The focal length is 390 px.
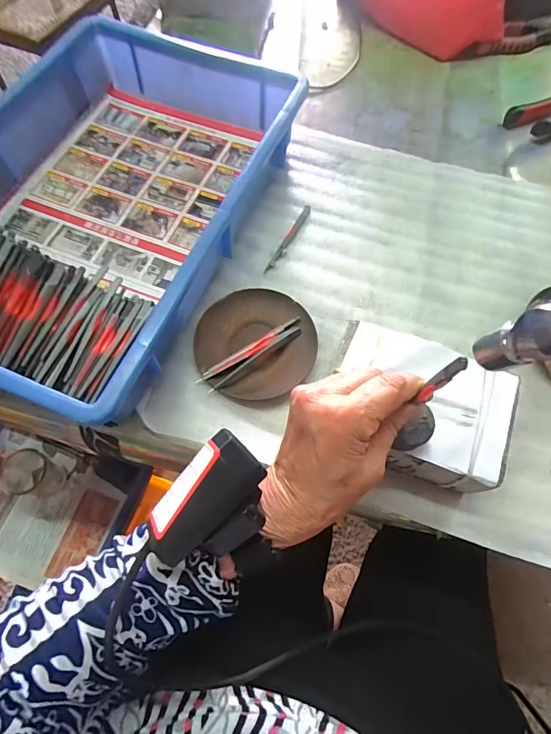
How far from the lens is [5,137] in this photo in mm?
412

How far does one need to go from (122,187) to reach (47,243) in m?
0.109

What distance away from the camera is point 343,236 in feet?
1.467

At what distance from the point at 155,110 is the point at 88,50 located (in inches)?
3.58

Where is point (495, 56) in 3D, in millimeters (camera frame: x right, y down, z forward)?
(335, -473, 601)

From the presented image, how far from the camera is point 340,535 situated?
840mm

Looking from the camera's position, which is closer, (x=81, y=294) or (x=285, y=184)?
(x=81, y=294)

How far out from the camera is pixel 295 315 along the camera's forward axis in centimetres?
39.2

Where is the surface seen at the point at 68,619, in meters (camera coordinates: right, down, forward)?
(-0.115, 0.140, 0.219)

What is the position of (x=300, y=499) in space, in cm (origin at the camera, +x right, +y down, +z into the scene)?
(1.4, 7.6, 22.6)

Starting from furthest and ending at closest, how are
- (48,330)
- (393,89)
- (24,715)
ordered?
(393,89) > (48,330) > (24,715)

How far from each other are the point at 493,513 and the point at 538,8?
2.608ft

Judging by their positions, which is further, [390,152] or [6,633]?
[390,152]

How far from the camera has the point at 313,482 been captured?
0.221 meters

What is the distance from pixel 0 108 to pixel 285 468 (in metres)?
0.459

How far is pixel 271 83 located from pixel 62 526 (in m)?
0.655

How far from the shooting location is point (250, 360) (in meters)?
0.373

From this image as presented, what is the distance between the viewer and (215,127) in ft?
1.680

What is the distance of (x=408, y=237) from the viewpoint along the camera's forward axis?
1.473 ft

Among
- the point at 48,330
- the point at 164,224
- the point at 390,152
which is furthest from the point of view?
the point at 390,152

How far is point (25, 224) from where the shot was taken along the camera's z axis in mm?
433

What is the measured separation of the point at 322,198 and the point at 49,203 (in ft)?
1.031

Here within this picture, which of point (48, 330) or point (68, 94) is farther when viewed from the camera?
point (68, 94)
